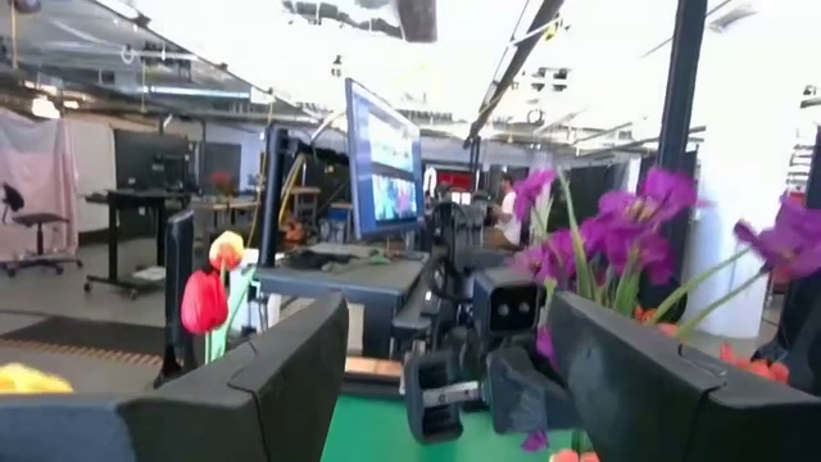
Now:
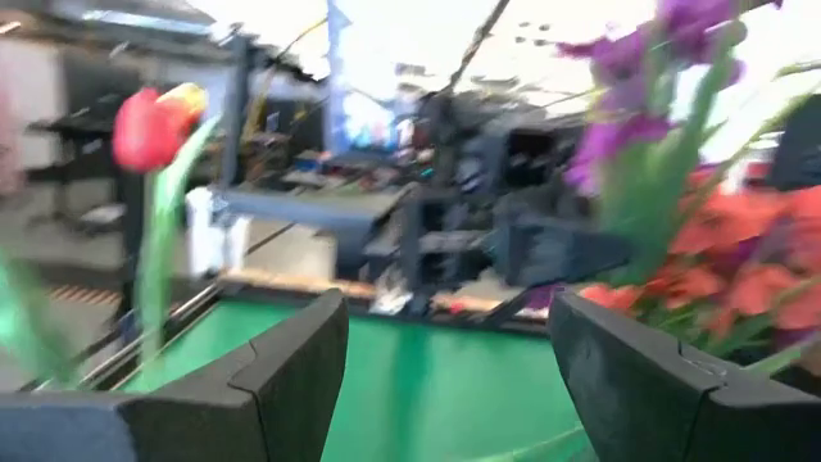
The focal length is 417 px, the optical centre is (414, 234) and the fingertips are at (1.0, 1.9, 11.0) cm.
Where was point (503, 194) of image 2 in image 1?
[489, 348]
